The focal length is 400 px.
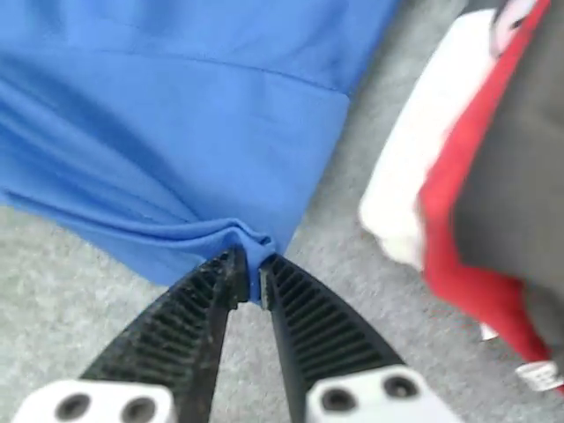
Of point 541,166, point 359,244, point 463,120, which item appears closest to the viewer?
point 541,166

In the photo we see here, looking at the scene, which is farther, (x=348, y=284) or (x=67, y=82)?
(x=348, y=284)

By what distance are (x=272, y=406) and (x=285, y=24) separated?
182mm

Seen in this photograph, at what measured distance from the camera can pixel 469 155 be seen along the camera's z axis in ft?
0.426

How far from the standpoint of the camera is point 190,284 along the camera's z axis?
0.110 m

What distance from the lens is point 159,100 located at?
0.490 ft

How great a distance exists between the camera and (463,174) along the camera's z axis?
127mm

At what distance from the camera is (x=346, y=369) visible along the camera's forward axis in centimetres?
8.4

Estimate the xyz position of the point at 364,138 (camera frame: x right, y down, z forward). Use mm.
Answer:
(35, -27, 162)

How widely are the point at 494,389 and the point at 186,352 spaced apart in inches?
7.60

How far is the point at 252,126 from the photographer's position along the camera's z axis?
150 mm

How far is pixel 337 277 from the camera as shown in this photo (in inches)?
7.23

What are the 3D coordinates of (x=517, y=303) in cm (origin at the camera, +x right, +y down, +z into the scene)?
(7.9, 3.2, 13.2)

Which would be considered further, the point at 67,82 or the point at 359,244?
the point at 359,244

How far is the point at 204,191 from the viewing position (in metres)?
0.158

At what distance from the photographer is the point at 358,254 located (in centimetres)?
18.0

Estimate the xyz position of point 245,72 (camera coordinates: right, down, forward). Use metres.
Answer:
(-0.011, -0.049, 0.146)

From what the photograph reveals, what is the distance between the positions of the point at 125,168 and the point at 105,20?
5.3cm

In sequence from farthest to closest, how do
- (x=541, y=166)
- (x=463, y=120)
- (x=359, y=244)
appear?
1. (x=359, y=244)
2. (x=463, y=120)
3. (x=541, y=166)

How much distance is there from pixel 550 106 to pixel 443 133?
3.9cm

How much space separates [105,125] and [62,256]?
0.207 feet

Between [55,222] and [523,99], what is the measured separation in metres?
0.173

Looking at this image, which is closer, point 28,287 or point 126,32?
point 126,32
